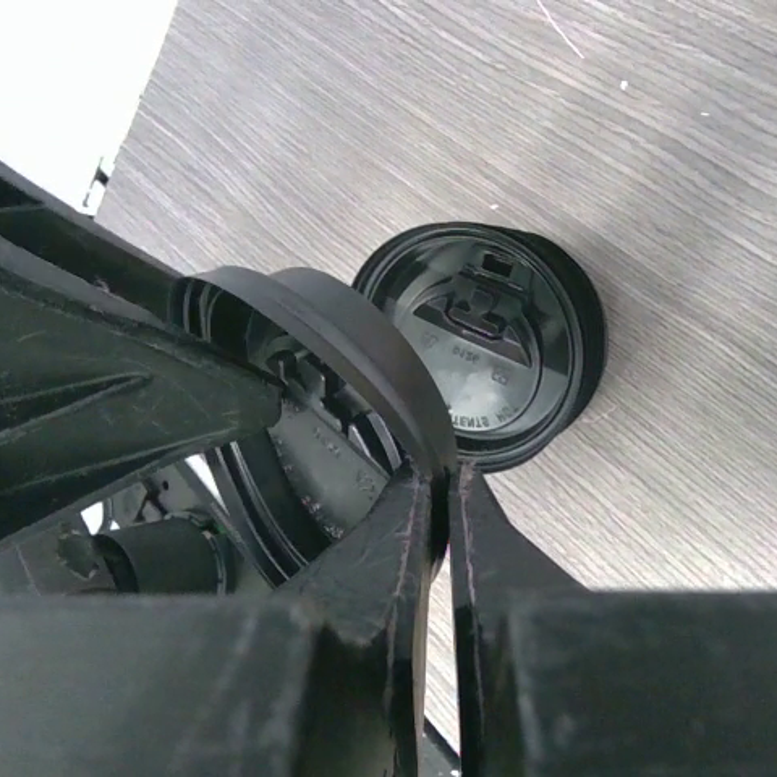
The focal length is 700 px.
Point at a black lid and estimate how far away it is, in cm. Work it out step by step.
Pixel: (479, 290)
Endpoints: (435, 225), (563, 427)
Apparent span = √((563 − 435)² + (427 − 225)²) = 239 px
True span ≈ 8.6 cm
Depth = focal length × true span ÷ apparent span = 700 × 8.6 ÷ 239 = 25.2 cm
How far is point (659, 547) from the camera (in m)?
0.280
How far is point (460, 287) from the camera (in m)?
0.256
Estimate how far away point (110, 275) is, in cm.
17.4
